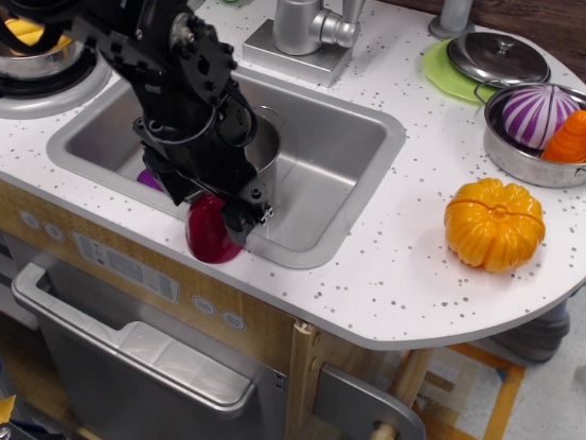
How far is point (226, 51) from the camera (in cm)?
32.6
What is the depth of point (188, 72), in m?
0.291
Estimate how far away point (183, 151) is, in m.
0.352
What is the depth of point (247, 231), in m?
0.422
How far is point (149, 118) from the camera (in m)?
0.339
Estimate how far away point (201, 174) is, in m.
0.370
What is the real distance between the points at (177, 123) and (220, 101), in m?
0.030
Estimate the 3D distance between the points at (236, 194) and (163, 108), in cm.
7.1
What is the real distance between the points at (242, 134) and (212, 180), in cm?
3.4
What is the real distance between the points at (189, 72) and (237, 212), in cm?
11.0
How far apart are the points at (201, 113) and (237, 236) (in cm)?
9.8
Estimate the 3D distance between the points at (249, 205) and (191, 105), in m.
0.082
